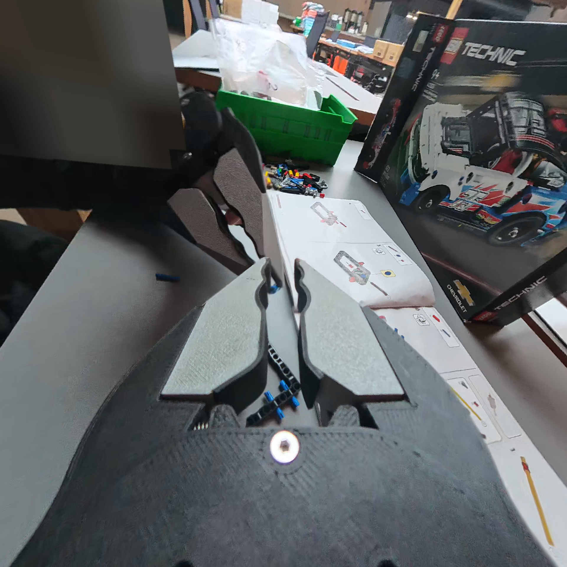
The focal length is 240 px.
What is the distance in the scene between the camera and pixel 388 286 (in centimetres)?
30.3

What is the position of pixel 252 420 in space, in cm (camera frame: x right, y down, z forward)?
(-2.3, 10.4, 18.1)

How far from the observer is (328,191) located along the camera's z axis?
48.1cm

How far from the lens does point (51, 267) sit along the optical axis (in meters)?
0.268

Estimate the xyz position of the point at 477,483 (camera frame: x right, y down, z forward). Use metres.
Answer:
(0.039, 0.040, 0.048)

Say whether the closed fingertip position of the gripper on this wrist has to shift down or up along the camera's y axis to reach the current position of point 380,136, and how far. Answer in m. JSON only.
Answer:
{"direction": "up", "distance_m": 0.301}

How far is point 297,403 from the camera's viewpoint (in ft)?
0.646

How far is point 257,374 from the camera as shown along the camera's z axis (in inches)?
2.79

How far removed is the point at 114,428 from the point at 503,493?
0.276 ft

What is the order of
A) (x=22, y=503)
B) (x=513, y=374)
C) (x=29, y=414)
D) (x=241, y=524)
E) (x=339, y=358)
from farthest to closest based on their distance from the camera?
1. (x=513, y=374)
2. (x=29, y=414)
3. (x=22, y=503)
4. (x=339, y=358)
5. (x=241, y=524)

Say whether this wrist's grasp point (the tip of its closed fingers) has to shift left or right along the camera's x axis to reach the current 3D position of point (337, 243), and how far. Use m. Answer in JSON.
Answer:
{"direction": "right", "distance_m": 0.083}

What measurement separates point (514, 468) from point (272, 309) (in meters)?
0.249

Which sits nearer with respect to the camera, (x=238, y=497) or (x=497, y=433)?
(x=238, y=497)

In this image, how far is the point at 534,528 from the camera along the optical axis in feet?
0.572

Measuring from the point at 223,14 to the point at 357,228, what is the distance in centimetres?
568.1

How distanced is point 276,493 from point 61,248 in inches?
14.34

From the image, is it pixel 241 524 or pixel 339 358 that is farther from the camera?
pixel 339 358

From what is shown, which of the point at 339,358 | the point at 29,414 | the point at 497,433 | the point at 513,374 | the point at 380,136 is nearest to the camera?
the point at 339,358

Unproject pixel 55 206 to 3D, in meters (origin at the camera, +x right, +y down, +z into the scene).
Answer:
(-0.287, -0.097, 0.299)

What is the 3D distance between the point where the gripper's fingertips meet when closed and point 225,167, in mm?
80

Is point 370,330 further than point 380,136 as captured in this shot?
No

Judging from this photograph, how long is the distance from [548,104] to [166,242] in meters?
0.441

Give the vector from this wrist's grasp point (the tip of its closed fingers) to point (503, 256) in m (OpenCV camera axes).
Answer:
(0.249, -0.017, 0.117)

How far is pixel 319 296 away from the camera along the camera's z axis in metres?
0.102

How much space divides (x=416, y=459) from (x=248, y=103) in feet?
1.837

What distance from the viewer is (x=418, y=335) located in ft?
0.889

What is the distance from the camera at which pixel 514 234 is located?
0.261 meters
